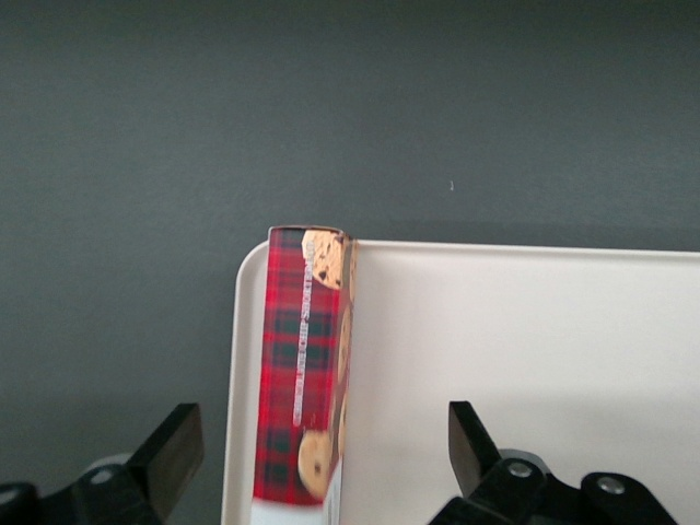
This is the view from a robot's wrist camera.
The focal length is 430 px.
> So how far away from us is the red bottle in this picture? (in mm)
This image doesn't seem to have a red bottle in it.
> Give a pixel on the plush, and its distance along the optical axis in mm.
I'd need a view that shows the plush, and this one doesn't.
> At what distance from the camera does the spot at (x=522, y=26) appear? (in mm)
About 301 millimetres from the camera.
